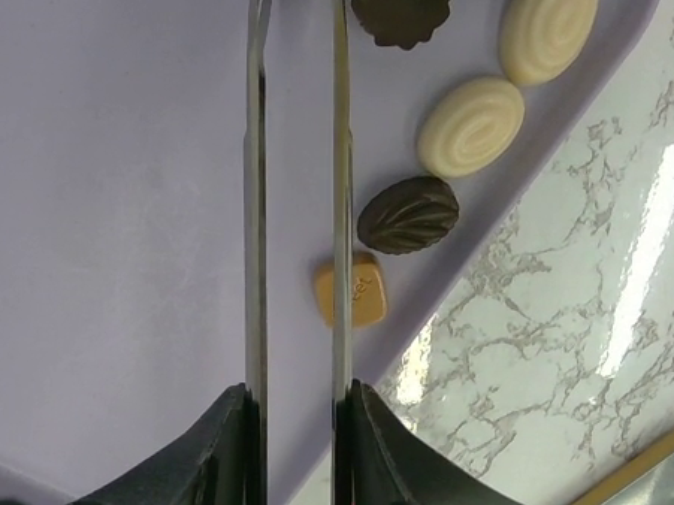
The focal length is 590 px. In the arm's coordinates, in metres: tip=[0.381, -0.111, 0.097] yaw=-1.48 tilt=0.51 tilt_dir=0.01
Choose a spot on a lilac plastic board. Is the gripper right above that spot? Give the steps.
Lilac plastic board: pixel (32, 121)
Where the gripper would land: (290, 297)
Gap right in the image ≈ -0.086 m
Gap up in the image ≈ 0.065 m
Image right, in the arm's axes = (cos(yaw), sin(yaw)) = (cos(-1.48), sin(-1.48)) = (0.091, -0.996)
Image up, in the arm's axes = (-sin(yaw), cos(yaw)) = (0.996, 0.091)
Move = gap right * image right + gap up * image up = -0.086 * (0.091, -0.996) + 0.065 * (0.996, 0.091) = (0.057, 0.092) m
New position = tip + move = (0.381, -0.111) + (0.057, 0.092) = (0.438, -0.019) m
Length of the move = sqrt(0.057^2 + 0.092^2) = 0.108 m
Lined up (within 0.02 m)? 0.108 >= 0.02, so no
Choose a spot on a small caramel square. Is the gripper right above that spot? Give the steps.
Small caramel square: pixel (366, 277)
Where the gripper would land: (290, 297)
Gap right in the image ≈ 0.028 m
Gap up in the image ≈ 0.010 m
Image right, in the arm's axes = (cos(yaw), sin(yaw)) = (cos(-1.48), sin(-1.48)) = (0.091, -0.996)
Image up, in the arm's axes = (-sin(yaw), cos(yaw)) = (0.996, 0.091)
Move = gap right * image right + gap up * image up = 0.028 * (0.091, -0.996) + 0.010 * (0.996, 0.091) = (0.013, -0.027) m
New position = tip + move = (0.381, -0.111) + (0.013, -0.027) = (0.394, -0.138) m
Length of the move = sqrt(0.013^2 + (-0.027)^2) = 0.030 m
Lined up (within 0.02 m)? 0.030 >= 0.02, so no
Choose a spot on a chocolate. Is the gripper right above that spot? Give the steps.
Chocolate: pixel (413, 214)
Where the gripper would land: (290, 297)
Gap right in the image ≈ 0.042 m
Gap up in the image ≈ 0.033 m
Image right, in the arm's axes = (cos(yaw), sin(yaw)) = (cos(-1.48), sin(-1.48)) = (0.091, -0.996)
Image up, in the arm's axes = (-sin(yaw), cos(yaw)) = (0.996, 0.091)
Move = gap right * image right + gap up * image up = 0.042 * (0.091, -0.996) + 0.033 * (0.996, 0.091) = (0.037, -0.039) m
New position = tip + move = (0.381, -0.111) + (0.037, -0.039) = (0.418, -0.150) m
Length of the move = sqrt(0.037^2 + (-0.039)^2) = 0.054 m
Lined up (within 0.02 m)? 0.054 >= 0.02, so no
